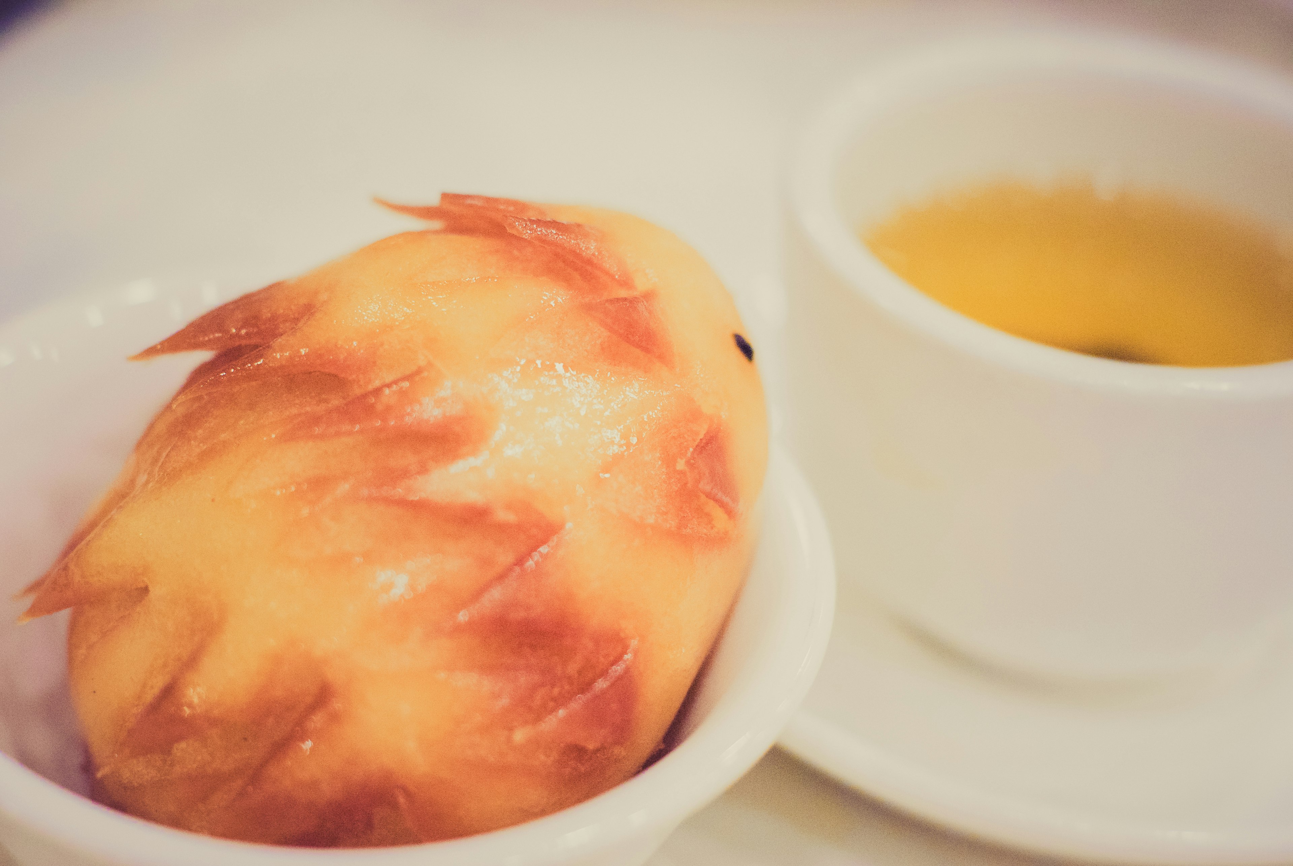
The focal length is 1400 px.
- What's the camera's distance to the steamed peach bun, in cm? Number only.
= 10.4
- gripper aperture needed for the steamed peach bun, in cm? Number only.
= 4.6
